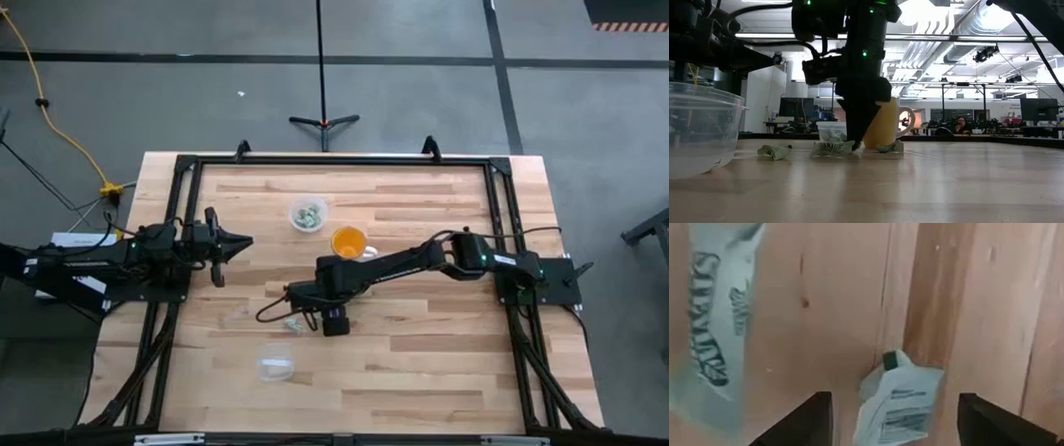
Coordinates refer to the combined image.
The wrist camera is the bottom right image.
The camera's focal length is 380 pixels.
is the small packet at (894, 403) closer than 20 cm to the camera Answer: Yes
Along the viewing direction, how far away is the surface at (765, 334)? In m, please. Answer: 0.112 m
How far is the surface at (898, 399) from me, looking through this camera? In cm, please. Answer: 10.3 cm
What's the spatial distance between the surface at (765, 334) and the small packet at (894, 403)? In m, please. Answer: 0.043 m
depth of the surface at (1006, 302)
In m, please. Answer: 0.122 m
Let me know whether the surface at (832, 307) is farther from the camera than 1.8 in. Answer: Yes
